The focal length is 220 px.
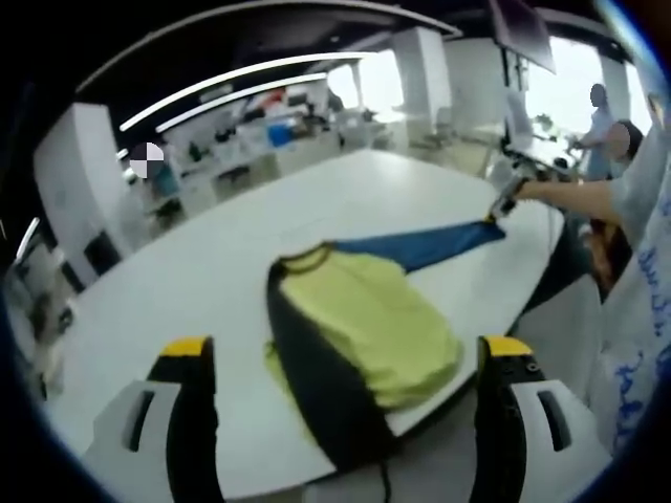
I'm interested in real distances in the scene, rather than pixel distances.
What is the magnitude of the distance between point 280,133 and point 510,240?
2528 millimetres

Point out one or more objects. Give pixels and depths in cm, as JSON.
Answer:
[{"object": "white counter", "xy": [210, 272], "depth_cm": 56.1}]

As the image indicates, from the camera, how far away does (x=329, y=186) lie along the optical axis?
90.2 cm

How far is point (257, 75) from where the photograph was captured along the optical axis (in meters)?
4.137

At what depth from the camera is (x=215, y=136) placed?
15.060 ft

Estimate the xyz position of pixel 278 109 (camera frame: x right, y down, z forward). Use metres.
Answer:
(-1.684, -3.518, 4.845)

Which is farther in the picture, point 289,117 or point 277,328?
point 289,117

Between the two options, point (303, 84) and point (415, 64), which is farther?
point (303, 84)

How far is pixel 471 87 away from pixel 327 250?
5007 millimetres

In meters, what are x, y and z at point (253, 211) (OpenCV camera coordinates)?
(-0.368, -0.140, 0.855)

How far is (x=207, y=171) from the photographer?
2.203m

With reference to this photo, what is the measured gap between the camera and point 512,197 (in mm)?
377

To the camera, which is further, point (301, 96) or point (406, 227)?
point (301, 96)

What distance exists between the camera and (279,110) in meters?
4.867

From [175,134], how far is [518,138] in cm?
669.0

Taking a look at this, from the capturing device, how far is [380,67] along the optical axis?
3.934 meters

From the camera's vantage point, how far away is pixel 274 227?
2.299ft

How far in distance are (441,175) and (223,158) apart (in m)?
2.182
